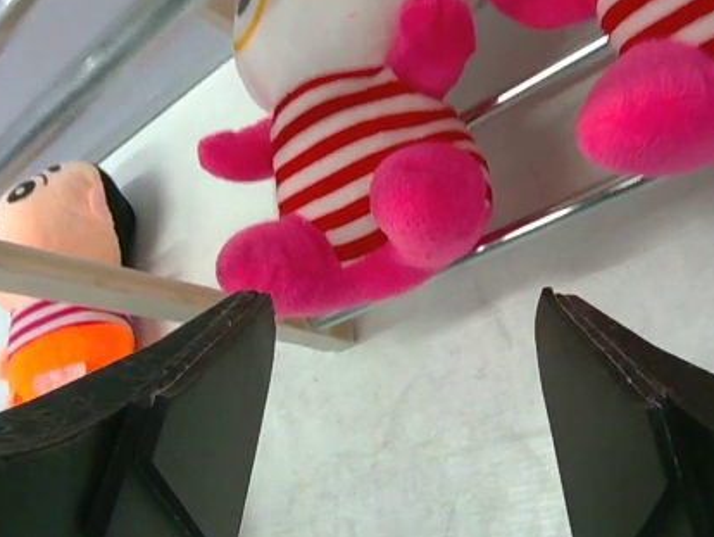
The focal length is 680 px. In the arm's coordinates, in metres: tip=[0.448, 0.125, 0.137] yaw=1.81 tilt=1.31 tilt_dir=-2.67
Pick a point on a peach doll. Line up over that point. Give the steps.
Peach doll: pixel (61, 216)
Where the gripper would land: (636, 362)
Offset right in the image ≈ -0.332 m
Offset up in the image ≈ 0.114 m
Image right, in the arm's axes = (cos(yaw), sin(yaw)) = (cos(1.81), sin(1.81)) = (-0.237, 0.972)
Image up, in the arm's axes = (-sin(yaw), cos(yaw)) = (-0.972, -0.237)
Move = offset right · image right + offset up · image up = -0.332 · (-0.237, 0.972) + 0.114 · (-0.972, -0.237) = (-0.032, -0.350) m
Target = tip + move = (0.448, 0.125) + (-0.032, -0.350) = (0.416, -0.225) m
Distance to move = √((-0.032)² + (-0.350)²) = 0.351 m
Already lined up (within 0.02 m)? 0.351 ≥ 0.02, so no
